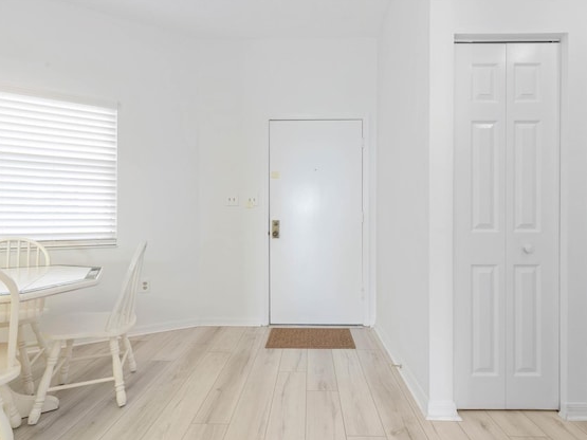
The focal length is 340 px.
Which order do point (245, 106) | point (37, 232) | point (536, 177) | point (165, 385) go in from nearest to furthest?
point (536, 177)
point (165, 385)
point (37, 232)
point (245, 106)

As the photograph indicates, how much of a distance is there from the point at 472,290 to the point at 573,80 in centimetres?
120

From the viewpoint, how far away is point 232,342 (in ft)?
9.58

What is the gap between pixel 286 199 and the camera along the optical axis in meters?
3.35

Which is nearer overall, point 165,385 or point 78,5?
point 165,385

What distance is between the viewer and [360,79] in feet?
10.9

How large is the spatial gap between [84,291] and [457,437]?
287 cm

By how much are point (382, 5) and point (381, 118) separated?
90cm

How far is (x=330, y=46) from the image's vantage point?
3314mm

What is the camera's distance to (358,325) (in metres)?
3.31

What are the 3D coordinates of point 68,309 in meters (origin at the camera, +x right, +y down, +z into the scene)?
(-1.86, 0.74, 2.86)

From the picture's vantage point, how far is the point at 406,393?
2.03 metres

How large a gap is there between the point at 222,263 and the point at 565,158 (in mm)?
2754

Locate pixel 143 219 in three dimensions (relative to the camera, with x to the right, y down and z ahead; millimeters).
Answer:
(-1363, -5, 3143)

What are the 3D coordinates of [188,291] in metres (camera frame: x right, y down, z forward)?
(-1.01, 0.69, 3.33)

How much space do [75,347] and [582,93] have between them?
150 inches

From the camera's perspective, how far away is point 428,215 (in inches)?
70.0

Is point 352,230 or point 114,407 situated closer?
point 114,407

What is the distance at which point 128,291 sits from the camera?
80.7 inches

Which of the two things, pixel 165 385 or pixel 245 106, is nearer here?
pixel 165 385

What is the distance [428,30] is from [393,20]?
0.99 m

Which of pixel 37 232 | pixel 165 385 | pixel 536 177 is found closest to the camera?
pixel 536 177

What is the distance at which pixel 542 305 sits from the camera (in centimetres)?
180
